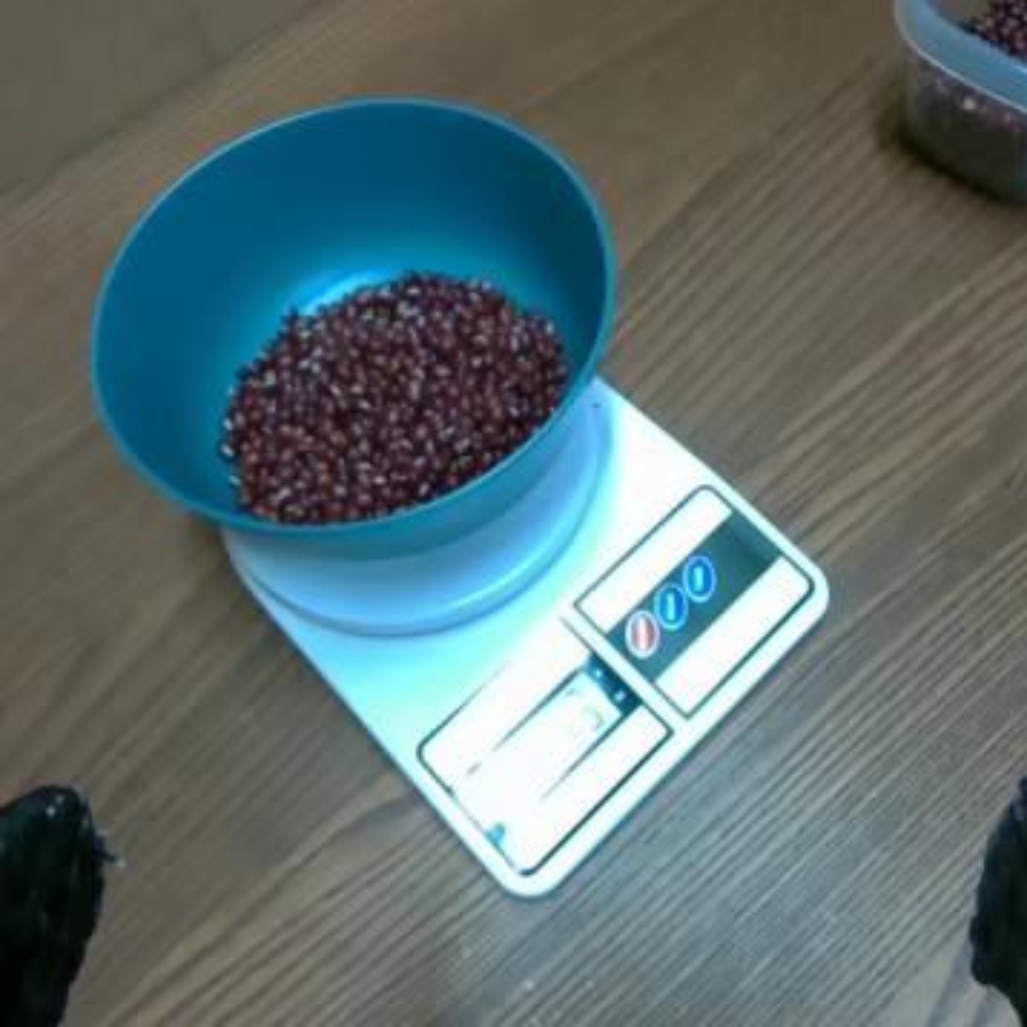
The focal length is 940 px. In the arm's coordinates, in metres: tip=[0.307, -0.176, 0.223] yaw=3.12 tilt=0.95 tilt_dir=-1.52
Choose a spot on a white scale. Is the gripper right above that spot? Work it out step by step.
White scale: pixel (540, 652)
Where the gripper would land: (618, 952)
Error right in the image: about -0.024 m
Error up in the image: about 0.094 m
Image right, in the arm's axes = (cos(yaw), sin(yaw)) = (cos(3.12), sin(3.12)) = (-1.000, 0.022)
Image up, in the arm's axes = (-sin(yaw), cos(yaw)) = (-0.022, -1.000)
Move = error right * image right + error up * image up = -0.024 * (-1.000, 0.022) + 0.094 * (-0.022, -1.000) = (0.022, -0.095) m
Target = tip + move = (0.307, -0.176) + (0.022, -0.095) = (0.329, -0.271) m
Length of the move = sqrt(0.022^2 + (-0.095)^2) = 0.098 m
Lined up (within 0.02 m)? 0.098 >= 0.02, so no
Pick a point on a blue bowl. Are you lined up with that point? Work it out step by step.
Blue bowl: pixel (374, 190)
Where the gripper would land: (618, 952)
Error right in the image: about -0.084 m
Error up in the image: about 0.257 m
Image right, in the arm's axes = (cos(yaw), sin(yaw)) = (cos(3.12), sin(3.12)) = (-1.000, 0.022)
Image up, in the arm's axes = (-sin(yaw), cos(yaw)) = (-0.022, -1.000)
Move = error right * image right + error up * image up = -0.084 * (-1.000, 0.022) + 0.257 * (-0.022, -1.000) = (0.078, -0.259) m
Target = tip + move = (0.307, -0.176) + (0.078, -0.259) = (0.385, -0.435) m
Length of the move = sqrt(0.078^2 + (-0.259)^2) = 0.270 m
Lined up (within 0.02 m)? 0.270 >= 0.02, so no
